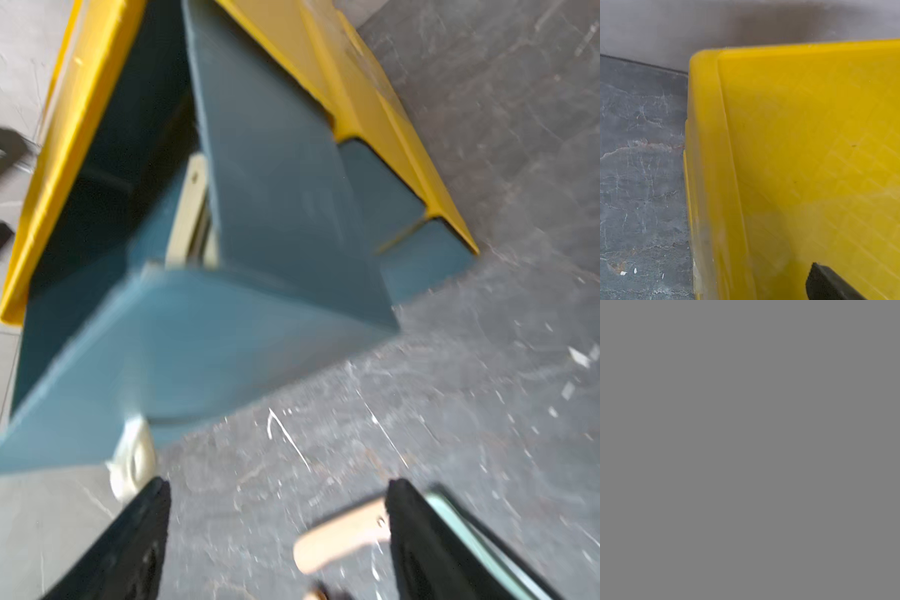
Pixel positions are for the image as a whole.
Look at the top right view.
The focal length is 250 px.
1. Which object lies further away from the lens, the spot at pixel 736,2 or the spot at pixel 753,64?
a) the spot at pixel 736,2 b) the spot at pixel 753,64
a
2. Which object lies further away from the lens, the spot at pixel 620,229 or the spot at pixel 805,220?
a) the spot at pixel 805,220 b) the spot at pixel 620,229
b
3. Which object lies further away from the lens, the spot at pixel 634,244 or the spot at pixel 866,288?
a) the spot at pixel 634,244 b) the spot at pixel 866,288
a
